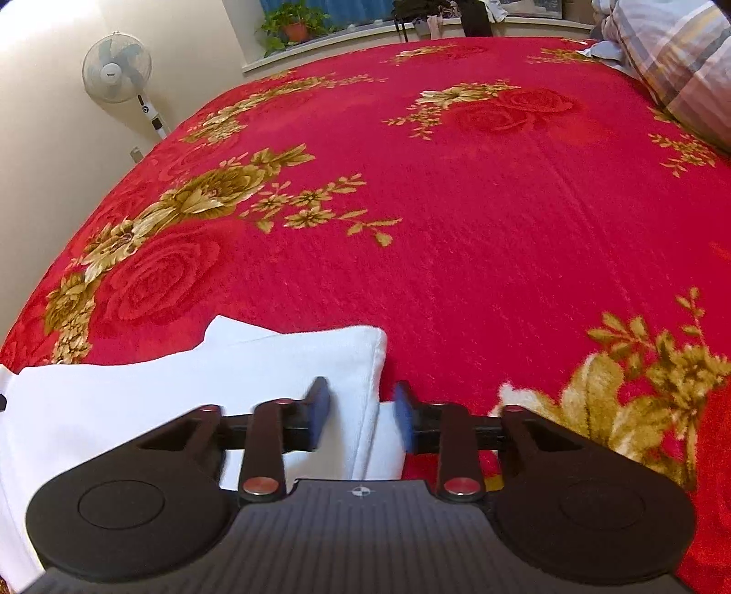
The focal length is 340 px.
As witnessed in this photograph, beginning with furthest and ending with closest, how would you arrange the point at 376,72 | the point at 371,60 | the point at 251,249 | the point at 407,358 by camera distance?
the point at 371,60
the point at 376,72
the point at 251,249
the point at 407,358

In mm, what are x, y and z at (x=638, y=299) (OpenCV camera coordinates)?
(194, -5, 182)

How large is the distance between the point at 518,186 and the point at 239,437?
313mm

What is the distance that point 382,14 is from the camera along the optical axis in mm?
1631

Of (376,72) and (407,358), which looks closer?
(407,358)

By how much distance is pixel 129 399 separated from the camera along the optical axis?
186 mm

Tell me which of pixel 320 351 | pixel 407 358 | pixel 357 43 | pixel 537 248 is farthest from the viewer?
pixel 357 43

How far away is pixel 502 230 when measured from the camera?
0.832ft

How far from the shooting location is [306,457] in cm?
14.3

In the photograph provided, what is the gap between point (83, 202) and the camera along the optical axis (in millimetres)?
1251

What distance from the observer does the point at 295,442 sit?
0.094 m

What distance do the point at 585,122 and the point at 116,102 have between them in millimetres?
2086

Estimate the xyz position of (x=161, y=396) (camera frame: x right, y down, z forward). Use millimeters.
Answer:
(-123, 56, 180)

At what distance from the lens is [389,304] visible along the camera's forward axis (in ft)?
0.753

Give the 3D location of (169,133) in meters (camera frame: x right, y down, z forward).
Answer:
(-1.142, -1.022, 1.610)

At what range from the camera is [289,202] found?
1.173 ft

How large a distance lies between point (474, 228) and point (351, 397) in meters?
0.180

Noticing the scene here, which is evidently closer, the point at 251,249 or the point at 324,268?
the point at 324,268

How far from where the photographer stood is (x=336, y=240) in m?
0.290

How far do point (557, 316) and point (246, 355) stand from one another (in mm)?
189

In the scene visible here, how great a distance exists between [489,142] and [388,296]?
26.6 cm

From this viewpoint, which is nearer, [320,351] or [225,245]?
[320,351]

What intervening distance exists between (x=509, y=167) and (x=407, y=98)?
314 millimetres
